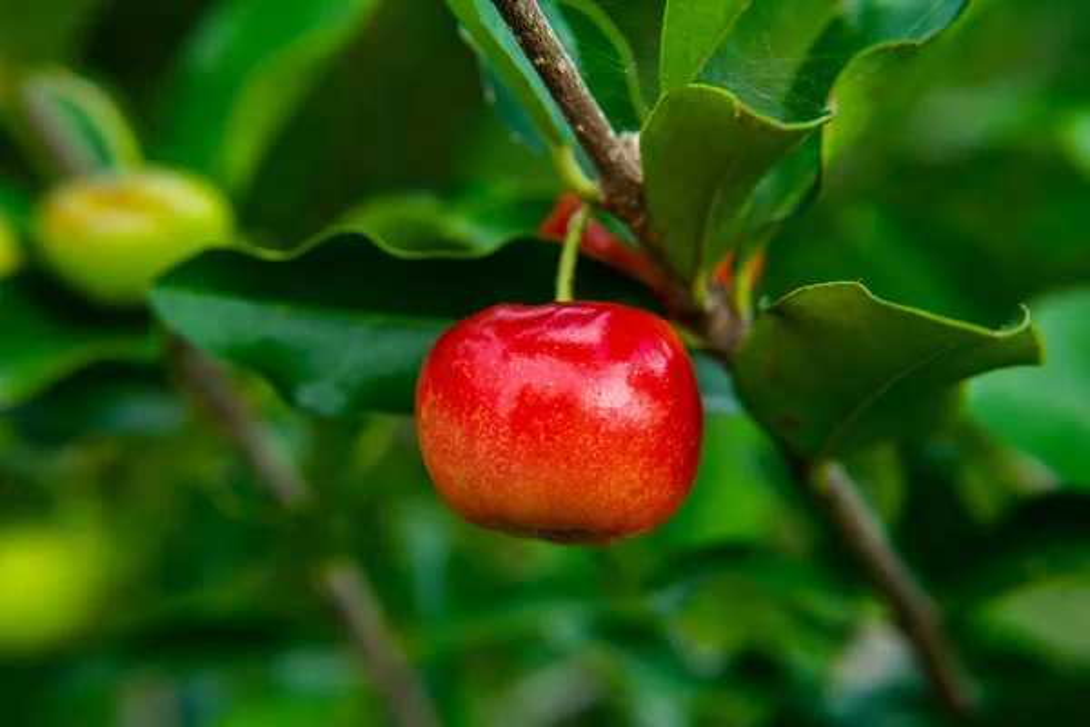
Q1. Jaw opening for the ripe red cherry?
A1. I'd estimate 2.0 cm.

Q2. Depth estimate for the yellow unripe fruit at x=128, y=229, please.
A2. It's roughly 20.4 cm from the lens.

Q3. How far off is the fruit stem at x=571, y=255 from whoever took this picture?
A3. 14.6 cm or so.

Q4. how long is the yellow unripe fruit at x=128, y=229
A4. About 2.0 cm.

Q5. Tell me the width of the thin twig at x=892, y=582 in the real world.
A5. Maybe 0.3 cm.

